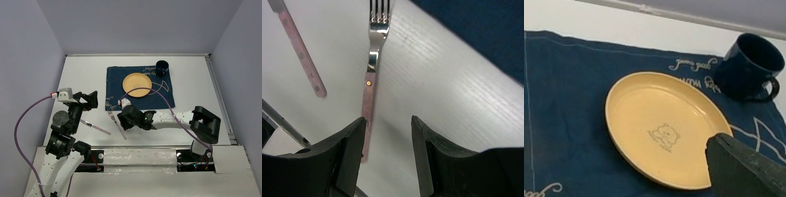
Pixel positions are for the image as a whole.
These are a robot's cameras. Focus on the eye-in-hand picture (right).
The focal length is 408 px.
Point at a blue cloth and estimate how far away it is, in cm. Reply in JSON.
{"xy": [577, 152], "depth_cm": 51.1}
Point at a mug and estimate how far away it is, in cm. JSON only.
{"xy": [751, 62], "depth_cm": 64.2}
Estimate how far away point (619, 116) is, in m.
0.568
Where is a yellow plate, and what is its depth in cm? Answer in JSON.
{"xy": [639, 105], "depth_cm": 59.9}
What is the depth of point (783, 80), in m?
0.789
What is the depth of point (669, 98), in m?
0.631
